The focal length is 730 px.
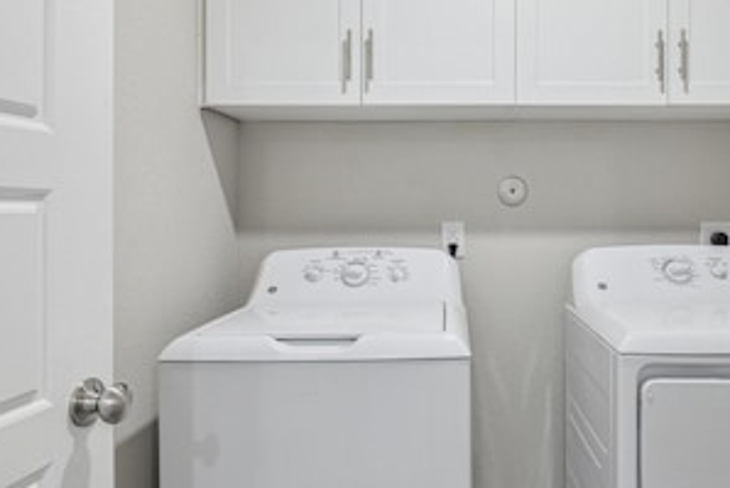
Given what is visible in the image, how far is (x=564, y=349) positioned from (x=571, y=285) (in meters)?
0.23

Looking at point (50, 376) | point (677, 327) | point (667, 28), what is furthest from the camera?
point (667, 28)

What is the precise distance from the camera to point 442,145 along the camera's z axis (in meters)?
2.42

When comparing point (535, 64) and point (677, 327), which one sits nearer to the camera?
point (677, 327)

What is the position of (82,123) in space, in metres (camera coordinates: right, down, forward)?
(-0.37, -0.16, 1.04)

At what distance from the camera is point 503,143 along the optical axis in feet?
7.88

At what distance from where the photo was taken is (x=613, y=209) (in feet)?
7.75

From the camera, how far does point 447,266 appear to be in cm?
220

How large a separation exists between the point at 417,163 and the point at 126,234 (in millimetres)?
1082

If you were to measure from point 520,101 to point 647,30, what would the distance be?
0.42m

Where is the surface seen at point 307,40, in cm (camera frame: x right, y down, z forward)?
(-15, -59, 210)

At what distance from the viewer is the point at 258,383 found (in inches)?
62.8

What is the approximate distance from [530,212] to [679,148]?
0.55 m

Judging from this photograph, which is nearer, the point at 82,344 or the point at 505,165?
the point at 82,344

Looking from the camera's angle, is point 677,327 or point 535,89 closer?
point 677,327

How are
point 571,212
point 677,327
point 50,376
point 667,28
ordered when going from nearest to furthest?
point 50,376
point 677,327
point 667,28
point 571,212

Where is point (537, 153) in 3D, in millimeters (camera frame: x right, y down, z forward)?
(592, -308, 2390)

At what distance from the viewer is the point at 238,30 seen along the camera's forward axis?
2.12m

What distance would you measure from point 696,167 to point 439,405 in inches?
54.4

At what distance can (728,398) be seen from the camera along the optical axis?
146 cm

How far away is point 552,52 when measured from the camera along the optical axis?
2.04 metres

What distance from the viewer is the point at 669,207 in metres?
2.34

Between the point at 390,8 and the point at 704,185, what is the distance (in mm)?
1200
